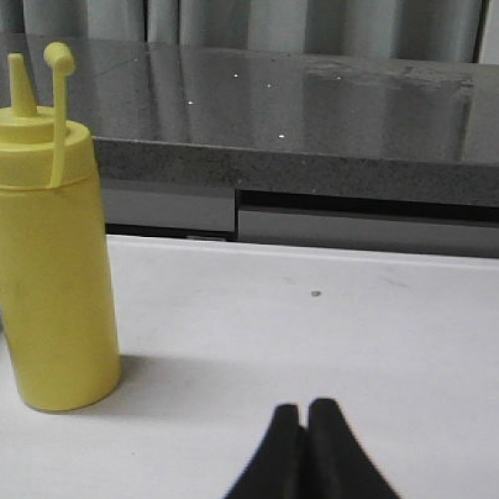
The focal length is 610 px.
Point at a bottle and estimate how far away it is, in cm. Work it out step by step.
Position in the image: (43, 259)
Edges: (14, 55), (73, 410)
Size in the image = sqrt((73 - 14)**2 + (410 - 55)**2) = 360 px
Actual size ~ 19.9 cm
Distance = focal length * actual size / size in the image = 610 * 19.9 / 360 = 33.7 cm
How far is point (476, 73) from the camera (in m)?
0.979
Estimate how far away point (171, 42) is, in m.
1.097
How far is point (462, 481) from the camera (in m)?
0.338
